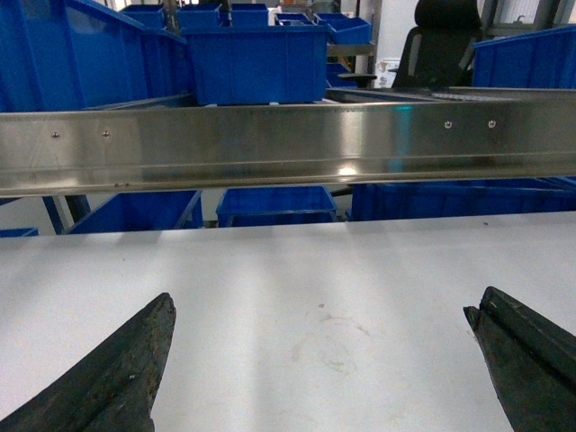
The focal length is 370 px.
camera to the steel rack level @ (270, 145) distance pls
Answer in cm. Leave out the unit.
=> 44.5
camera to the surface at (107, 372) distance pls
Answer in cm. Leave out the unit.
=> 7.0
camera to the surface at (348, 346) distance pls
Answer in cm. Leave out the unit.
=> 34.8
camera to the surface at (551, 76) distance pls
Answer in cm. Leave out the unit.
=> 94.4
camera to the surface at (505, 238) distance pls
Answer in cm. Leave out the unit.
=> 51.0
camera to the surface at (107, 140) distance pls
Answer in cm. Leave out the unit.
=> 42.7
